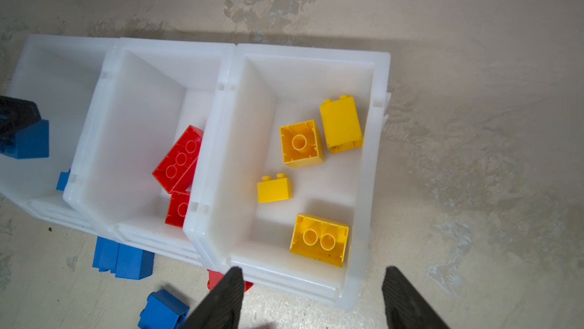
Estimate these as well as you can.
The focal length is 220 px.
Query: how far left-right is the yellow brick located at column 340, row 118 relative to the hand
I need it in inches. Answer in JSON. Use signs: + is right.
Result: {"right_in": 1.0}
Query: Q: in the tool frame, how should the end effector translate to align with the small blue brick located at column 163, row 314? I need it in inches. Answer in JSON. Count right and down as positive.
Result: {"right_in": -5.9, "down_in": 5.8}
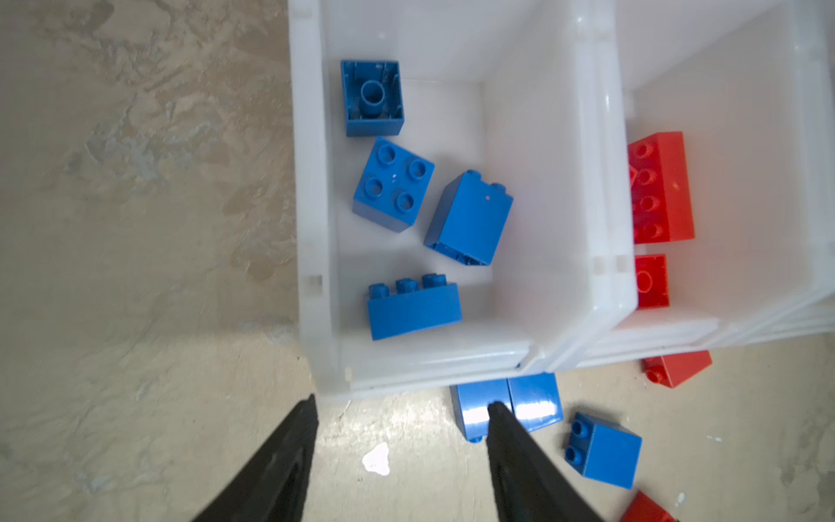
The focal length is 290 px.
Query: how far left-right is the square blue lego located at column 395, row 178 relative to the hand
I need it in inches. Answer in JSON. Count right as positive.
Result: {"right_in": -0.1}
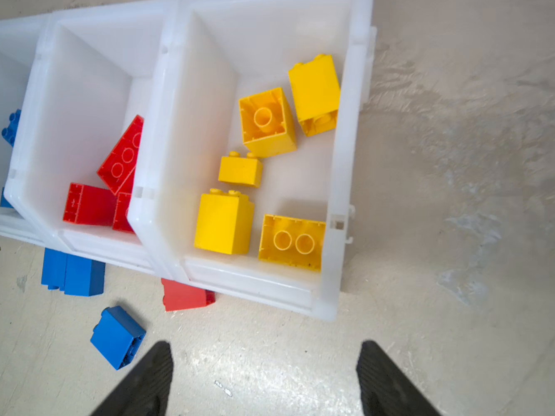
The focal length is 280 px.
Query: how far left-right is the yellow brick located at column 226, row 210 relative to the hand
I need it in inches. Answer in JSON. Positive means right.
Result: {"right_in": -1.0}
